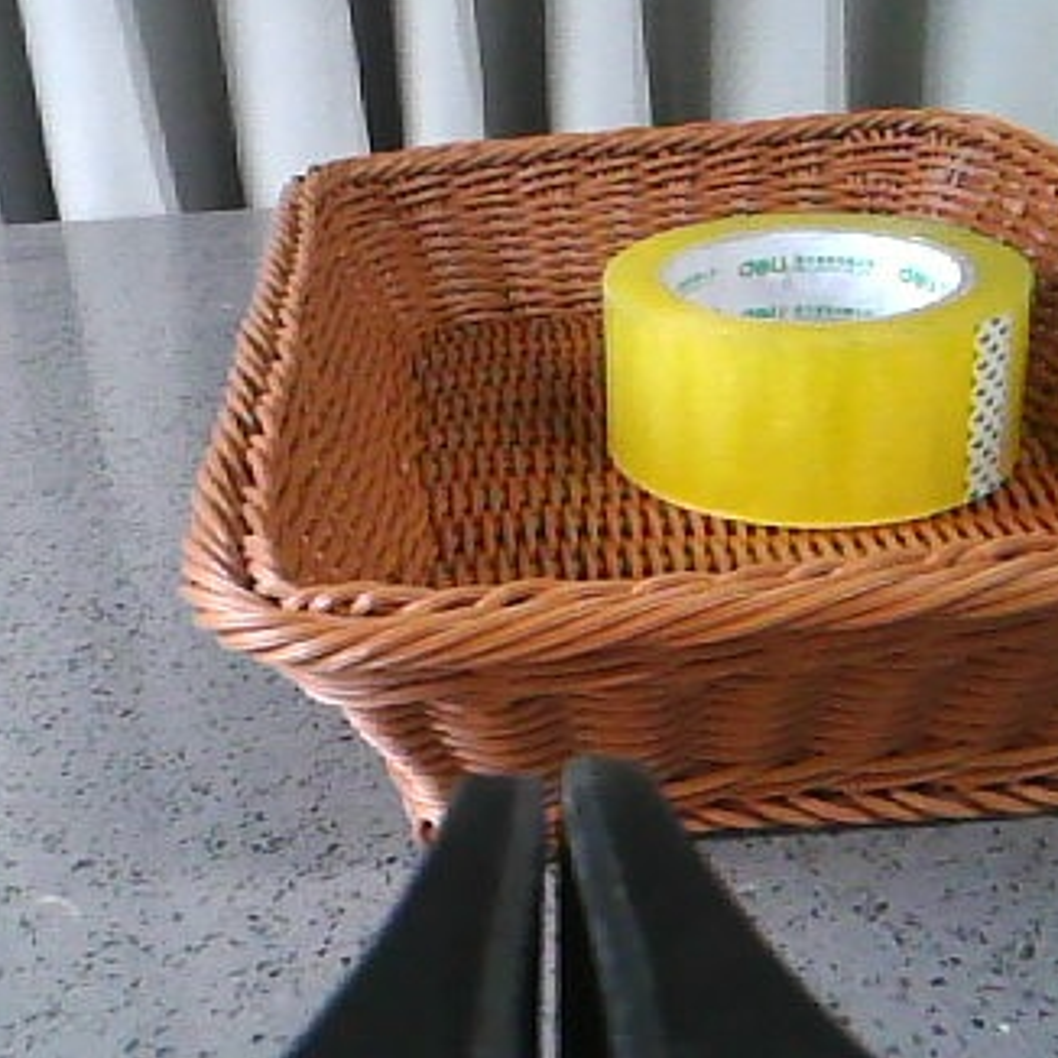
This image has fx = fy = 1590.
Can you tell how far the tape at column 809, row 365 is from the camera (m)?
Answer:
The tape at column 809, row 365 sits about 0.378 metres away.
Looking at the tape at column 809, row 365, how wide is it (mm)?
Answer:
Around 107 millimetres, I'd say.
